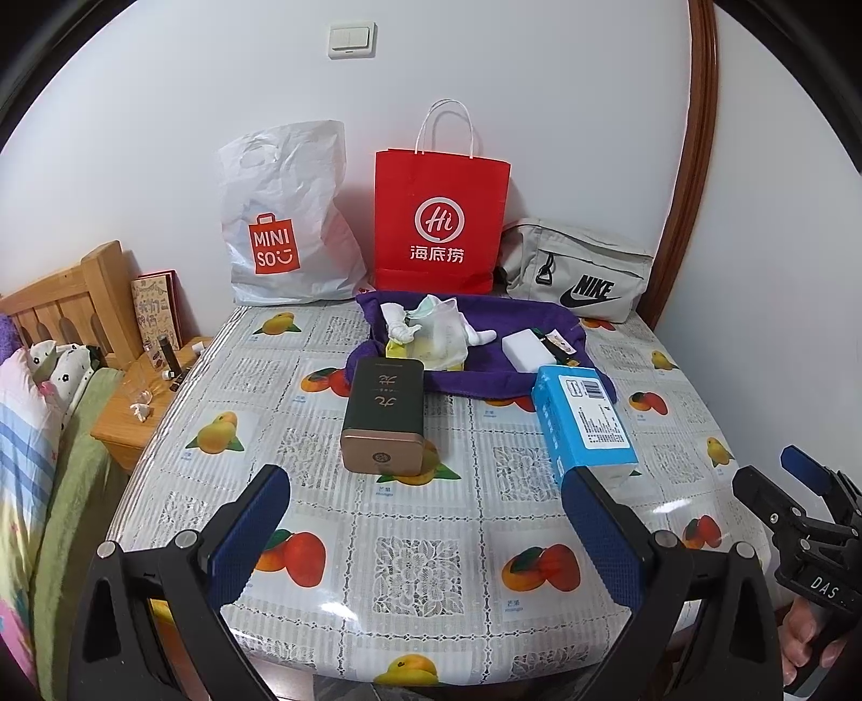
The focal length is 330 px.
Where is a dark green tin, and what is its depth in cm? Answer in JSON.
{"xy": [386, 416], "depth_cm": 32.1}
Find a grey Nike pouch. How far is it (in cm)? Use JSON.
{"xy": [579, 275], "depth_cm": 57.6}
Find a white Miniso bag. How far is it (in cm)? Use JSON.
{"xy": [291, 227], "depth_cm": 44.6}
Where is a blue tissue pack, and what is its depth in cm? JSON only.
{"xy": [585, 416], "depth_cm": 34.5}
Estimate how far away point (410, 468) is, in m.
0.331
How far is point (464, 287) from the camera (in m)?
0.616
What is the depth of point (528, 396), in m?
0.445
